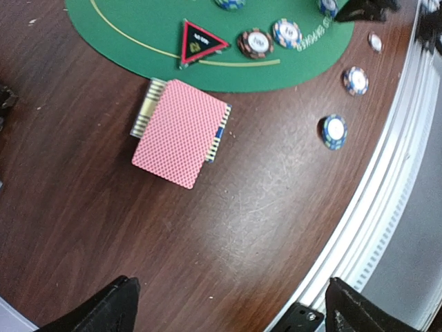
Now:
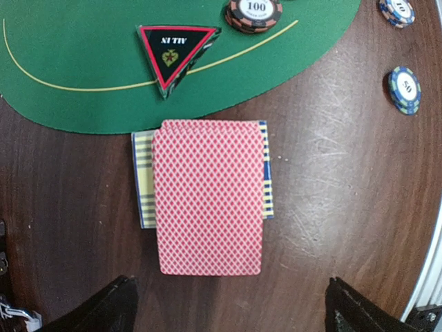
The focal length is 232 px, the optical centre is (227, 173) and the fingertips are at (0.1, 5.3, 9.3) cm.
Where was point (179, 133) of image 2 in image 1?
[180, 89]
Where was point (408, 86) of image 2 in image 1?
[337, 130]
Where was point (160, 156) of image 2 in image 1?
[165, 95]
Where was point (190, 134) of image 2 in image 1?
[185, 92]
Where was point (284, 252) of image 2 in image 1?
[210, 195]
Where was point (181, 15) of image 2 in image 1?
[213, 26]
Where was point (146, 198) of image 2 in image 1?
[142, 118]
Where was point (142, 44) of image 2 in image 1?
[182, 31]
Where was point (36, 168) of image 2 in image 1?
[69, 70]
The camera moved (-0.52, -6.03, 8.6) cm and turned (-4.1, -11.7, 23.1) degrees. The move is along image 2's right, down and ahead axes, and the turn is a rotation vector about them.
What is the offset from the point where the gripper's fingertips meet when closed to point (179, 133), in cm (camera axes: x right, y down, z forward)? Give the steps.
In image 1: (180, 89)
Lens distortion: too large to triangulate
Depth ≈ 13.0 cm
Right of the camera = (x - centre x) · depth / focal length = (179 - 227) · 13.0 / 232 = -2.7 cm
Down from the camera = (y - centre y) · depth / focal length = (133 - 173) · 13.0 / 232 = -2.2 cm
Offset = (right, down, depth) - fingertips = (-2.7, -2.2, 13.0) - (0.1, 5.3, 9.3) = (-2.8, -7.5, 3.7) cm
Is that point where the fingertips would close? no
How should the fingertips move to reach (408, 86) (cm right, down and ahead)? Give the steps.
In image 1: (337, 130)
Lens distortion: too large to triangulate
Depth ≈ 15.8 cm
Right of the camera ≈ 16.6 cm
Down from the camera ≈ -7.9 cm
Offset = (right, down, depth) - fingertips = (16.6, -7.9, 15.8) - (0.1, 5.3, 9.3) = (16.5, -13.2, 6.5) cm
Is that point where the fingertips would close? no
